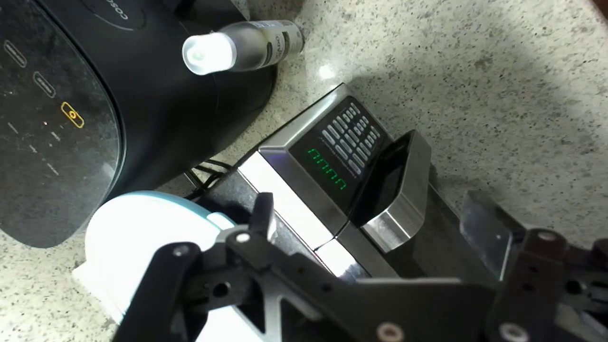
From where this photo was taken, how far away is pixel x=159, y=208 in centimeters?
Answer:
approx. 29.9 centimetres
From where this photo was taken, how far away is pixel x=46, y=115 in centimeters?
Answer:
approx. 29.9 centimetres
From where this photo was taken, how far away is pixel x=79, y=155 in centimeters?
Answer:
approx. 30.5 centimetres
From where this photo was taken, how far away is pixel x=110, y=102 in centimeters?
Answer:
approx. 27.5 centimetres
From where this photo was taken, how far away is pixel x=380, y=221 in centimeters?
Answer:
approx. 27.3 centimetres
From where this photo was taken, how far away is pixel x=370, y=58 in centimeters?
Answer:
approx. 47.5 centimetres
